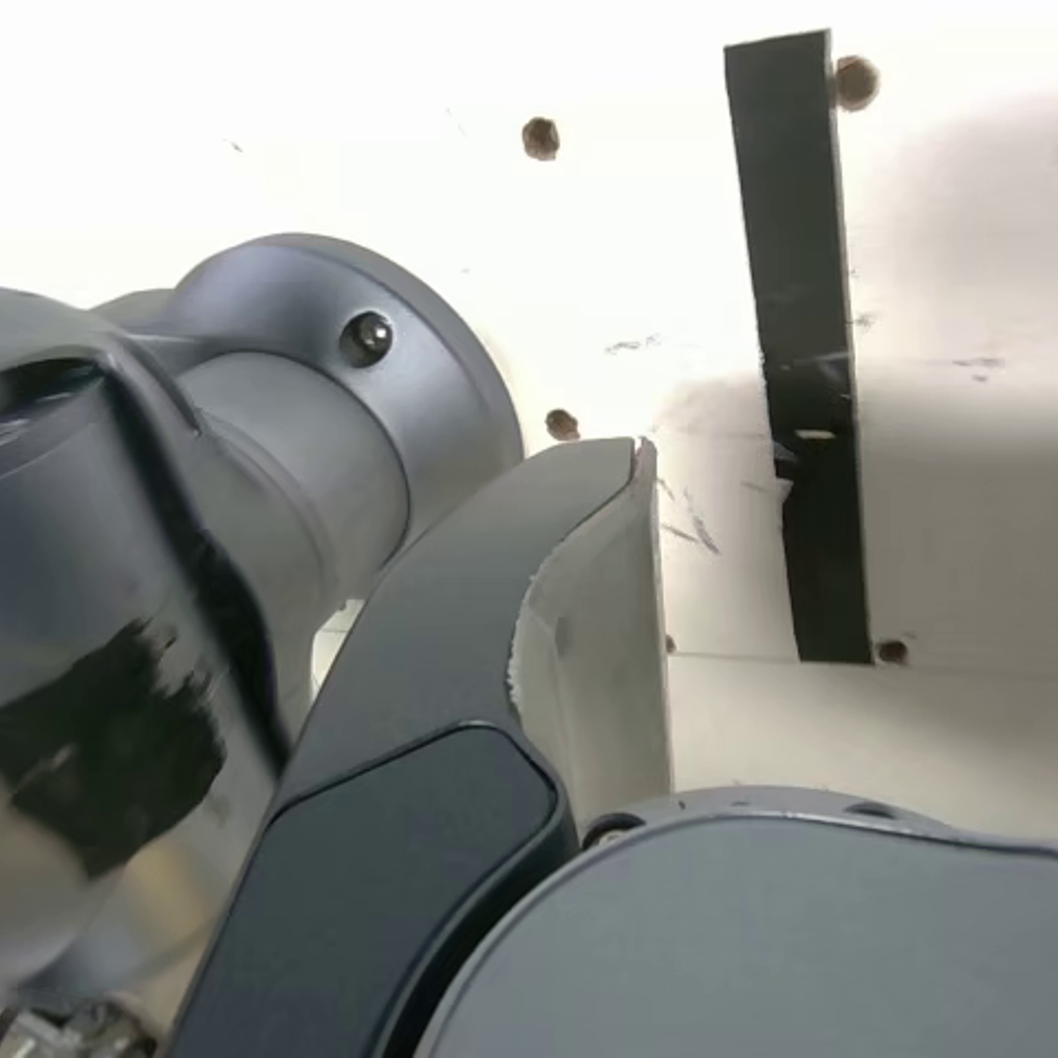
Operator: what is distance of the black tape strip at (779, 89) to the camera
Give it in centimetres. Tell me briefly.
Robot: Roughly 16.4 centimeters from the viewpoint.
